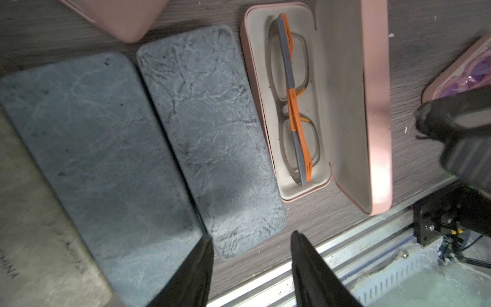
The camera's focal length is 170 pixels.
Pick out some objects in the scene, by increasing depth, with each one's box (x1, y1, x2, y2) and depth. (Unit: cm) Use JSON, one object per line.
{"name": "dark gray rectangular box", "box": [0, 53, 202, 307], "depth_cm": 9.6}
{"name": "dark gray rectangular box", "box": [137, 26, 286, 259], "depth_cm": 11.2}
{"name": "pink glasses case", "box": [240, 0, 392, 215], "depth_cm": 11.7}
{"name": "orange and gray eyeglasses", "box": [276, 14, 313, 186], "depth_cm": 16.2}

